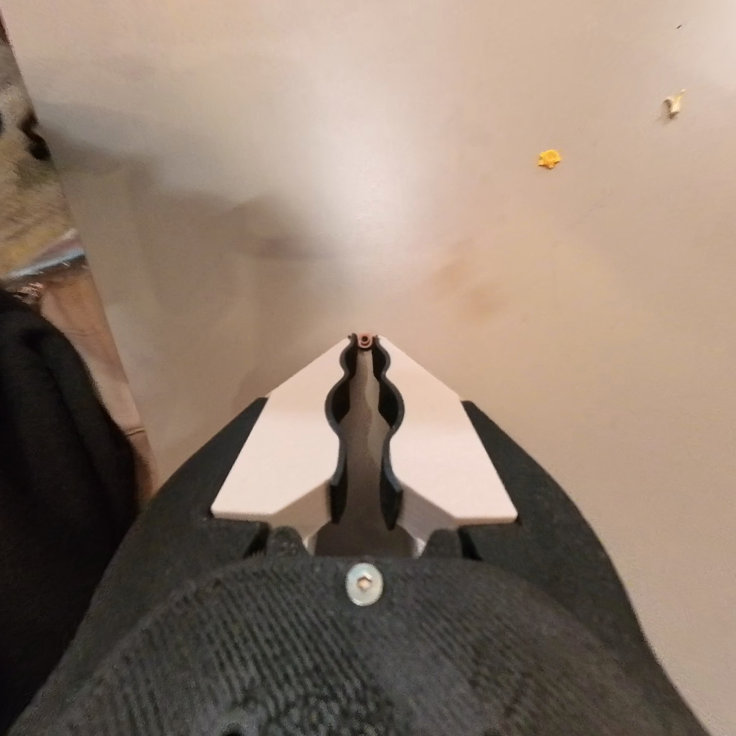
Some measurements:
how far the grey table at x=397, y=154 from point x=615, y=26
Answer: 14.6 cm
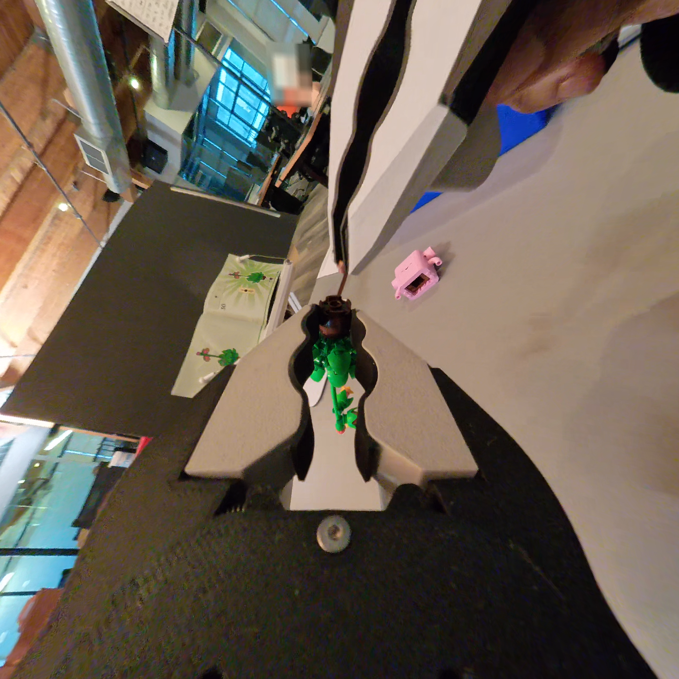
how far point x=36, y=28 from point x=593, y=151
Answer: 573.2 cm
